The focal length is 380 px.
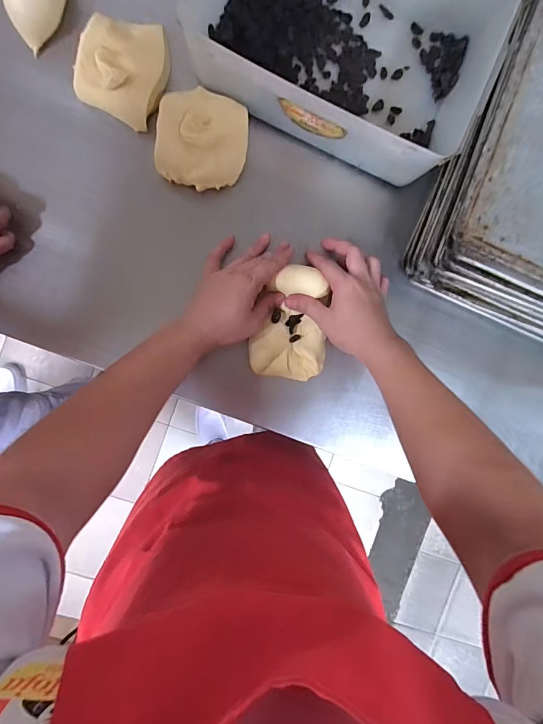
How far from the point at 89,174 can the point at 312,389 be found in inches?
16.40

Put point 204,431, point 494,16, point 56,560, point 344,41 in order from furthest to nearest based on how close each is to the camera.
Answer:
point 204,431 → point 344,41 → point 494,16 → point 56,560

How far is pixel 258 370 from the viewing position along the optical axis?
19.65 inches

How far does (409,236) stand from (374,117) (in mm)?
168

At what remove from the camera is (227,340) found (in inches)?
17.31

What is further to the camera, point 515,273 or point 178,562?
point 515,273

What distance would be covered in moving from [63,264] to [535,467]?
0.747m

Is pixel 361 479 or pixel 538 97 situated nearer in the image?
pixel 538 97

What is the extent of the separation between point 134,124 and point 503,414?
656 millimetres

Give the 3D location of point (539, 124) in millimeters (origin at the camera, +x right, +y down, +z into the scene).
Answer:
(285, -253, 402)

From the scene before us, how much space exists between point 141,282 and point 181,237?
87mm

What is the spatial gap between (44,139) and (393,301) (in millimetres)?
509

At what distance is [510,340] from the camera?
55.1 centimetres

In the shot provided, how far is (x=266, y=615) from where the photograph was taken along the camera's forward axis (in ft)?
0.704

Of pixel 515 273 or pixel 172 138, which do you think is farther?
pixel 172 138

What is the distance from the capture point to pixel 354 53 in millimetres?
511

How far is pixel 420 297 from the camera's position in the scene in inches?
20.94

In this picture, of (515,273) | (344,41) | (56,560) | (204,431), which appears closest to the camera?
(56,560)

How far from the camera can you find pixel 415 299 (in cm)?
53.2

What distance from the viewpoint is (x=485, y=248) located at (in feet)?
1.305

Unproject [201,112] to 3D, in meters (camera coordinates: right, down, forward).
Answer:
(-0.088, -0.314, 0.476)

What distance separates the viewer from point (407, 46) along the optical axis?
52.2cm

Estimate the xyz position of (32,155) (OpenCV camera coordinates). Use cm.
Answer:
(-30.8, -26.5, 48.6)
